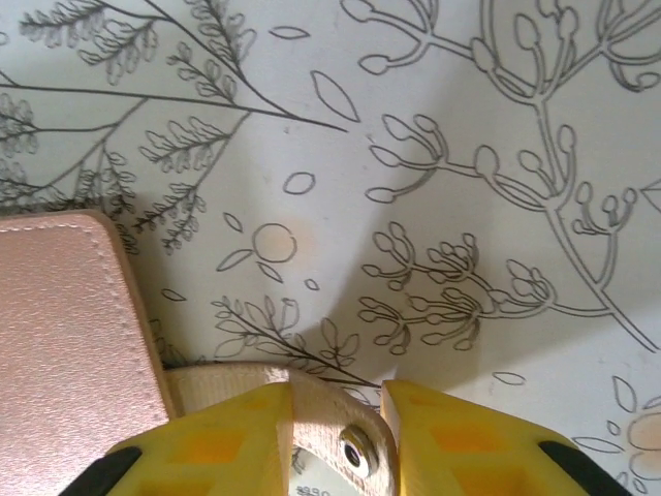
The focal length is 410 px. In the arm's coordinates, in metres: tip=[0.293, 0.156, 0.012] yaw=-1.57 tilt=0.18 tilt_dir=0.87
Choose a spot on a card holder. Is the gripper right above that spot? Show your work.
Card holder: at (62, 342)
Going straight down, the gripper lands at: (338, 401)
Offset right in the picture ≈ -0.070 m
Offset up in the picture ≈ 0.009 m
Picture right, in the arm's axes = (cos(yaw), sin(yaw)) = (cos(-1.57), sin(-1.57)) = (0.001, -1.000)
Picture up, in the arm's axes = (-sin(yaw), cos(yaw)) = (1.000, 0.001)
Move = offset right * picture right + offset up * picture up = -0.070 * (0.001, -1.000) + 0.009 * (1.000, 0.001) = (0.009, 0.070) m
New position = tip + move = (0.293, 0.156) + (0.009, 0.070) = (0.302, 0.226) m
Distance to move = sqrt(0.009^2 + 0.070^2) = 0.071 m
Lined up (within 0.02 m)? 0.071 >= 0.02, so no
